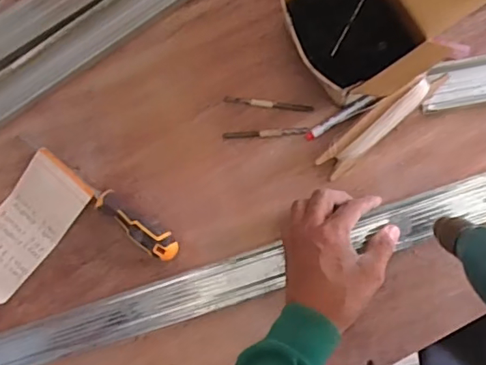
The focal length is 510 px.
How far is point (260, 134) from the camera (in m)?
0.574
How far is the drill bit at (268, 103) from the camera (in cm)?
57.4
